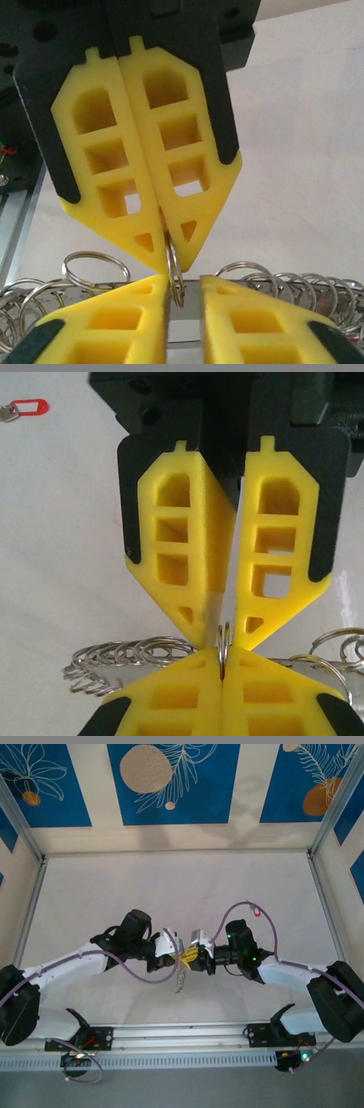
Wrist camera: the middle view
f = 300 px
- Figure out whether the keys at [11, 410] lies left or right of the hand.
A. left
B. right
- A. left
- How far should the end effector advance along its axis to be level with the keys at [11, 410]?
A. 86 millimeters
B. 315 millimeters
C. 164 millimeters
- B. 315 millimeters
